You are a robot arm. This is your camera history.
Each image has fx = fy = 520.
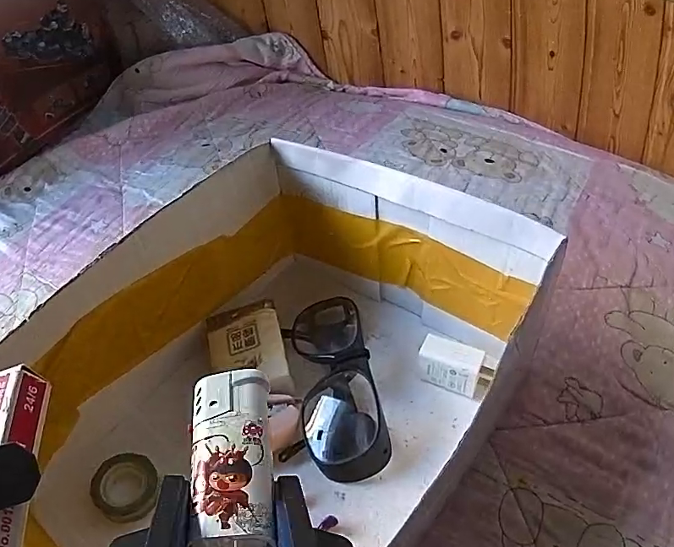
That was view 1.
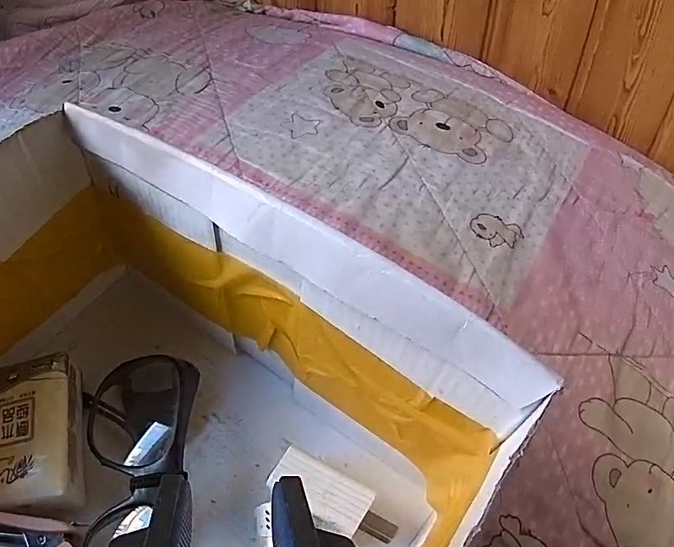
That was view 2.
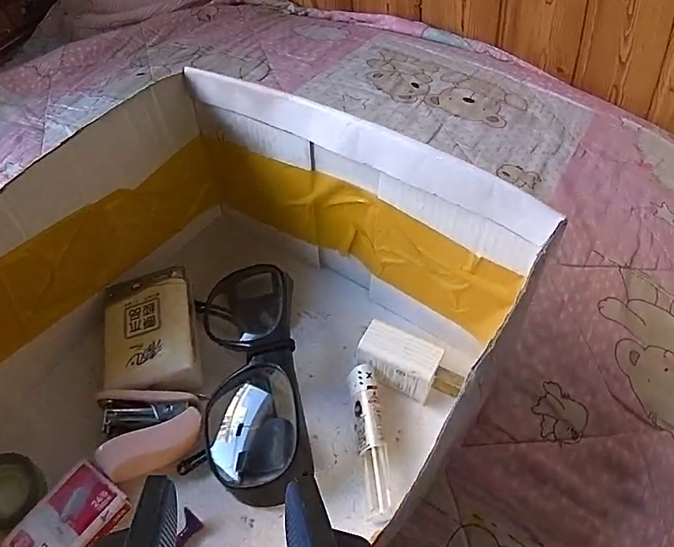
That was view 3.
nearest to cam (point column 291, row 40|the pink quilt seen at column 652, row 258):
the pink quilt seen at column 652, row 258
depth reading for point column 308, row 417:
27.2 centimetres
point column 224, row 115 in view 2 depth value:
40.0 centimetres
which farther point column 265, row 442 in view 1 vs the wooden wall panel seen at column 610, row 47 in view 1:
the wooden wall panel seen at column 610, row 47 in view 1
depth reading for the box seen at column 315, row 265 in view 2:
16.6 centimetres
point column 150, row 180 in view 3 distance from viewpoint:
30.1 centimetres
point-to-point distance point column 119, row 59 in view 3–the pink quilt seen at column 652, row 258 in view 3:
59.8 centimetres
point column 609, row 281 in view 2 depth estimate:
32.1 centimetres
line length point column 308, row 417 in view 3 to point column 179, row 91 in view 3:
20.2 centimetres
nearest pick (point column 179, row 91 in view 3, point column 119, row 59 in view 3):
point column 179, row 91 in view 3
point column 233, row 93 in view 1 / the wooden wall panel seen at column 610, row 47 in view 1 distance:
52.1 centimetres
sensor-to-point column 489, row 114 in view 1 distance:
64.5 centimetres
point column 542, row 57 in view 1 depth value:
56.8 centimetres
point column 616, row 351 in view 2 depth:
28.7 centimetres
